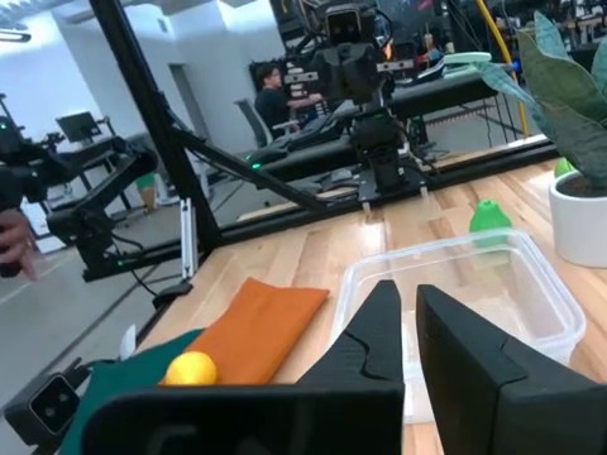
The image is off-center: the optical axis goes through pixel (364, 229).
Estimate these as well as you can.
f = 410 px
**Question:** Give three numbers, x, y, z, in centimeters: the position of the potted plant relative to the camera, with axes x right, y down, z forward.
**Answer:** (19.8, -10.6, 34.9)

